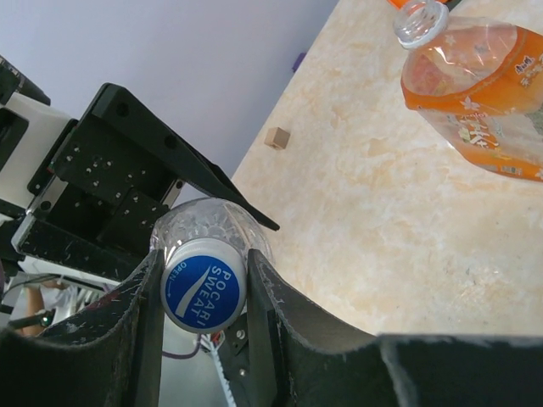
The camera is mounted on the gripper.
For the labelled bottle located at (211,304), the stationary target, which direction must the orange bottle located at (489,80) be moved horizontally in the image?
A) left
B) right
A) left
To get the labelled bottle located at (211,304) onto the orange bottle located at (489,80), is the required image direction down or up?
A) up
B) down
A) up
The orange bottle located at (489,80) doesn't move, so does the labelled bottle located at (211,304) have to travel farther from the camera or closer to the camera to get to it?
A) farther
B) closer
A) farther
